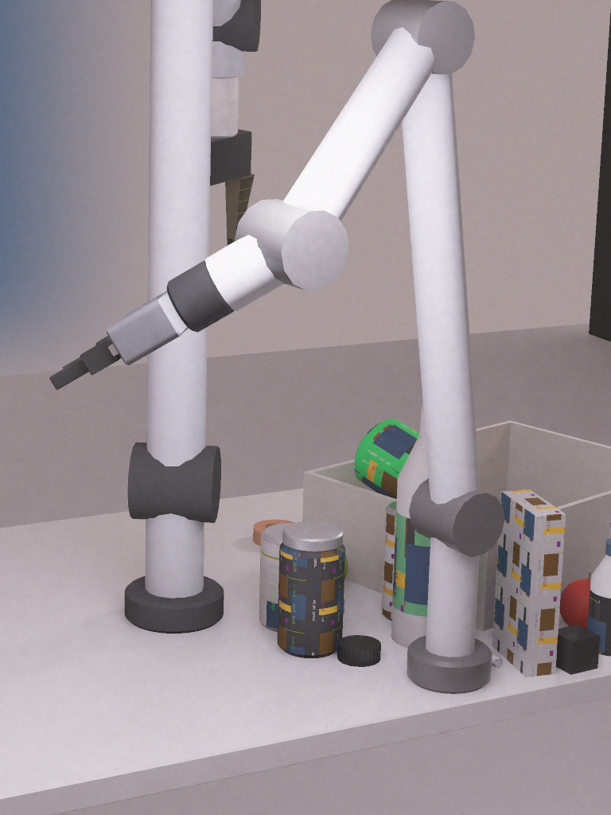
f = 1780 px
1. What's the camera's distance to the cap at [359, 650] in cm?
192 centimetres
2. Who is nearer to the camera, the box at [528, 582] or point [228, 307]?
Point [228, 307]
3. Which has the larger depth value, point [571, 398] or the block at [577, 649]?
Point [571, 398]
4. Between point [157, 574] and point [452, 141], which is at greater depth?
Point [157, 574]
